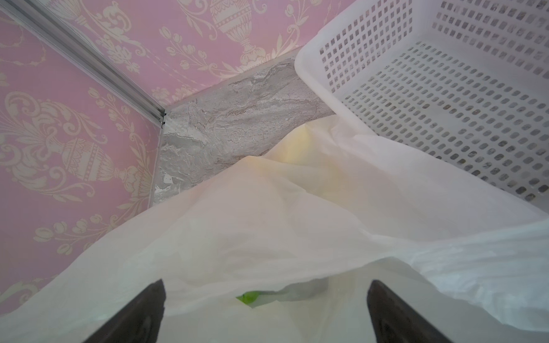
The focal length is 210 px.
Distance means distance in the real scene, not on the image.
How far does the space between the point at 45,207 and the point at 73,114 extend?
18.1cm

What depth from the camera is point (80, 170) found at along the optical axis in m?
0.399

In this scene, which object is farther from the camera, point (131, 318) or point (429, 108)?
point (429, 108)

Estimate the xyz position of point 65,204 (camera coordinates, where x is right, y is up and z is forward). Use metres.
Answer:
(-0.380, -0.056, 0.364)

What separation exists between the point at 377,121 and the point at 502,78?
16.1 centimetres

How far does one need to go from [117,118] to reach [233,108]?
0.292 meters

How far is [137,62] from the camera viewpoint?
19.23 inches

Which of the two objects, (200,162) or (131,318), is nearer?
(131,318)

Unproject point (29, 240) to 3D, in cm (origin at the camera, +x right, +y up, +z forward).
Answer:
(-38.4, -10.0, 31.1)

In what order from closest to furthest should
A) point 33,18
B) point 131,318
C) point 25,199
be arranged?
point 131,318 → point 25,199 → point 33,18

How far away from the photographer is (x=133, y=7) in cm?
39.4

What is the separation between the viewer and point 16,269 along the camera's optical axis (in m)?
0.292

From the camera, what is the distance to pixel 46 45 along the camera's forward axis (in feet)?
1.283

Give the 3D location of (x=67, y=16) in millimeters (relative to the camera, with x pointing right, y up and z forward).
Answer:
(-404, 283, 392)

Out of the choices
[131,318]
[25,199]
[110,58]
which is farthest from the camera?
[110,58]

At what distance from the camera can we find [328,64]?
1.096 feet

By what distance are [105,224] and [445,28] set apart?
695 mm

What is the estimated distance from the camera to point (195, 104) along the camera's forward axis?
21.13 inches

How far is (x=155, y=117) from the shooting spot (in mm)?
603

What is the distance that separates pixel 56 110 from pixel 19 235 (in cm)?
21.7

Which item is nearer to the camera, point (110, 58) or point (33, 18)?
point (33, 18)

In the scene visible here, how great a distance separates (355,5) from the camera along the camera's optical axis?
0.313 m
